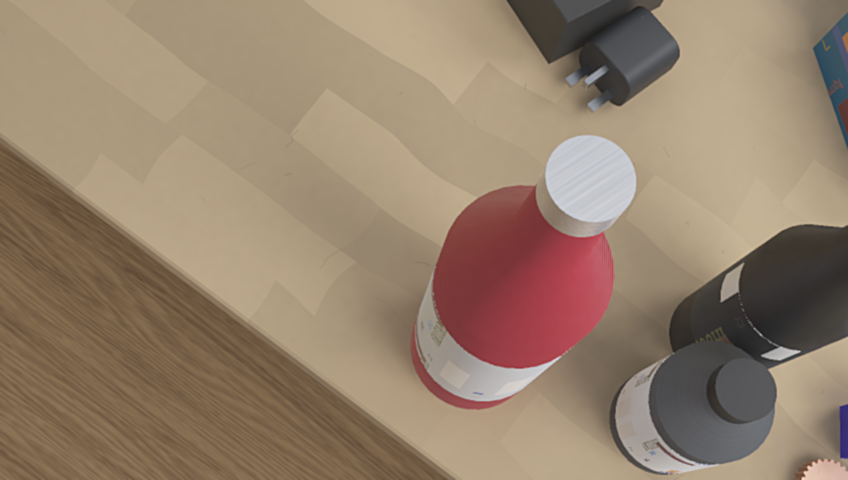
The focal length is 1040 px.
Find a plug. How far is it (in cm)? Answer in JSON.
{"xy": [625, 58], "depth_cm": 64.5}
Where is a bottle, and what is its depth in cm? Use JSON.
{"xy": [522, 277], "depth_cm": 40.0}
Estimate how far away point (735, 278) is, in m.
0.535
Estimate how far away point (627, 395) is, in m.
0.588
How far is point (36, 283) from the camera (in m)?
1.307
